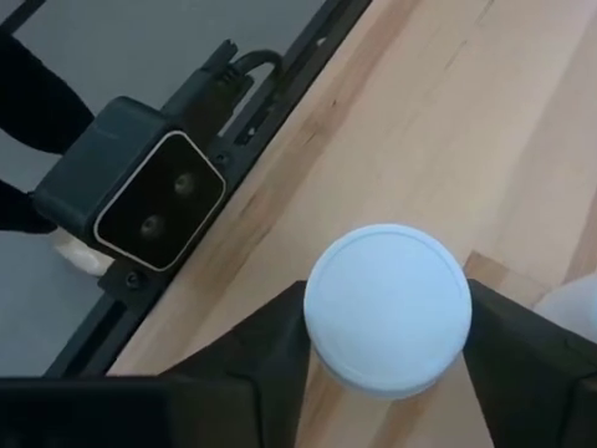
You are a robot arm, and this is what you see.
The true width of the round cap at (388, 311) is 3.5 cm.
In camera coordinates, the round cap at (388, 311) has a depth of 8.3 cm.
